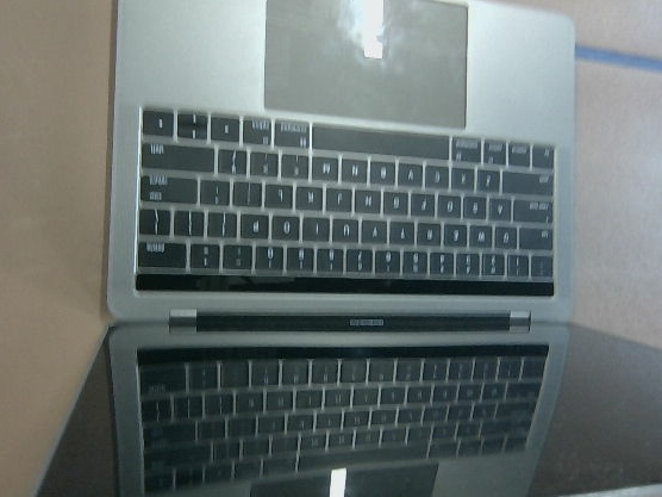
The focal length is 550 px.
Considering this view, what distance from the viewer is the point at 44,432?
0.984ft

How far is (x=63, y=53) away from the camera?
1.013 ft

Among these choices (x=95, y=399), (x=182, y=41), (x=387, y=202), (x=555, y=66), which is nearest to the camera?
(x=95, y=399)

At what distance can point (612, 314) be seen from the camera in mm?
411

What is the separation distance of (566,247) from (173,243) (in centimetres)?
26.6

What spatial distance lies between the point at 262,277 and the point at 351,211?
0.07 meters

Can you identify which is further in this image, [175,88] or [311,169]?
[311,169]

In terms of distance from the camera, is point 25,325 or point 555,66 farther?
point 555,66

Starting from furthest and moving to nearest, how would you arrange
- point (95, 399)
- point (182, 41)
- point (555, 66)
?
point (555, 66), point (182, 41), point (95, 399)

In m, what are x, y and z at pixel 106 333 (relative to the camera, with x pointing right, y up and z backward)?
(-0.123, -0.046, -0.301)

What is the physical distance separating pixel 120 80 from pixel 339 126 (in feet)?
0.43

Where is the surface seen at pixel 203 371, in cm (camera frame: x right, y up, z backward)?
(-6.0, -5.7, -25.6)

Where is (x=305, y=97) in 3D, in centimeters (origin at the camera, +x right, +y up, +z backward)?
(-1.6, 9.3, -34.0)

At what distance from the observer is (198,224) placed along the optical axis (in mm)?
319

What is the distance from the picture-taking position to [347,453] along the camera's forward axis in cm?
18.4

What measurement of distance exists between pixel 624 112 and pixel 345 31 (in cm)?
22.4

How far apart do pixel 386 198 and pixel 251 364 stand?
14.2 cm

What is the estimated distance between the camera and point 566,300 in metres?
0.39

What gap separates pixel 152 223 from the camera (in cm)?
31.2

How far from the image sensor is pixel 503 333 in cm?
36.4

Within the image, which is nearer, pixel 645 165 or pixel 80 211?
pixel 80 211

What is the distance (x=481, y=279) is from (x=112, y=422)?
0.26m

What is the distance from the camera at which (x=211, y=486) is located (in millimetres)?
159
